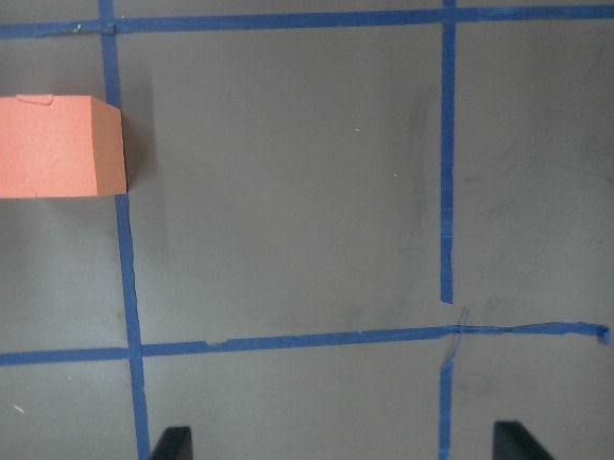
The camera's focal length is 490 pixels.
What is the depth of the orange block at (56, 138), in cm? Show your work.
Actual size ≈ 5.9 cm
Opposite edges: (55, 95), (58, 196)
Apparent size = sqrt((58 - 55)^2 + (196 - 95)^2) = 101 px
Depth = focal length * actual size / apparent size = 490 * 5.9 / 101 = 28.6 cm
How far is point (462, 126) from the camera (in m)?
0.37
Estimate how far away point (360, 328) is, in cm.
39.0
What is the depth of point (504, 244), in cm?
38.6
